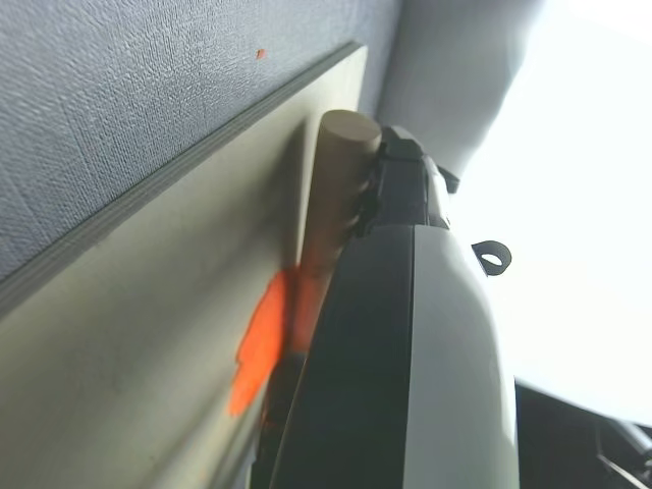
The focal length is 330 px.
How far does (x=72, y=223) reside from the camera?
6.9 cm

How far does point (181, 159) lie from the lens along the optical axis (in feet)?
0.295

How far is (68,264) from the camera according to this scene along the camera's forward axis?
0.065 metres

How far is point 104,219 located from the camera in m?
0.073

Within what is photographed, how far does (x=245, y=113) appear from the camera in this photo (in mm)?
110

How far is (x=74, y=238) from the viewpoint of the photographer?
68 mm

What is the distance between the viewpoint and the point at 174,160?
0.293 feet

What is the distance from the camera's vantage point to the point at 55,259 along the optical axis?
0.212ft
